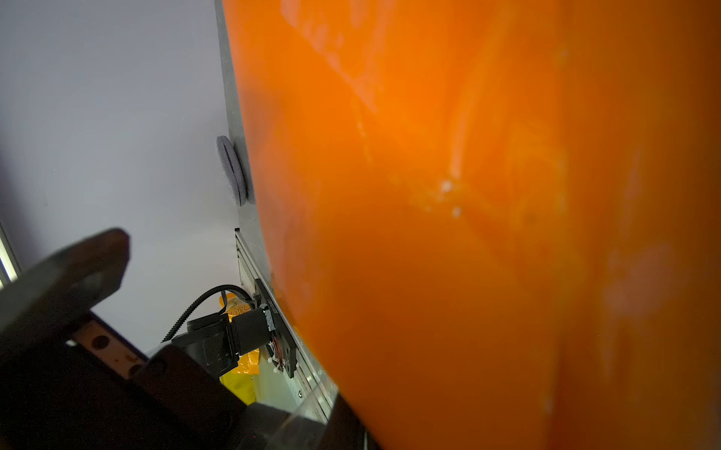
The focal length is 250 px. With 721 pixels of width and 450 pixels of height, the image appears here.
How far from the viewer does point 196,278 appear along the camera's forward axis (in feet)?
2.146

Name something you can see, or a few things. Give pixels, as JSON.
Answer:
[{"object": "paper", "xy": [487, 214]}]

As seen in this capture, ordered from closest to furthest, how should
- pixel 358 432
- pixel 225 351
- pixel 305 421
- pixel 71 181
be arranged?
pixel 358 432, pixel 305 421, pixel 225 351, pixel 71 181

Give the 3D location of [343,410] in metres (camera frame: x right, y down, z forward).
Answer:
(-0.005, 0.046, 0.064)

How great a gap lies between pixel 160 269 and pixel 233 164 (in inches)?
12.86

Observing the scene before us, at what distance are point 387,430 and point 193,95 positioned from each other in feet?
2.148

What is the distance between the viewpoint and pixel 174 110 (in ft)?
1.702

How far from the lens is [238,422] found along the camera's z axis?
12.9 centimetres

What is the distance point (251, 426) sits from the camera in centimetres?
12.2

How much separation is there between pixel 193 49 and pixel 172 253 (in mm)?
424

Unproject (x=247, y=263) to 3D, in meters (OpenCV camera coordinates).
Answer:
(-0.283, 0.108, 0.611)

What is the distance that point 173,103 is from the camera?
1.689 feet

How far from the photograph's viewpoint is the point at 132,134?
49.9 centimetres

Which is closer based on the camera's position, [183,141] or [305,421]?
[305,421]

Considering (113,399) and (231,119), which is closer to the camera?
(113,399)

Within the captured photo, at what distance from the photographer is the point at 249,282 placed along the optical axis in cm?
62.1

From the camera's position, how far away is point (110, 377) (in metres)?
0.112

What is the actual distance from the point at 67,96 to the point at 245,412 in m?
0.625
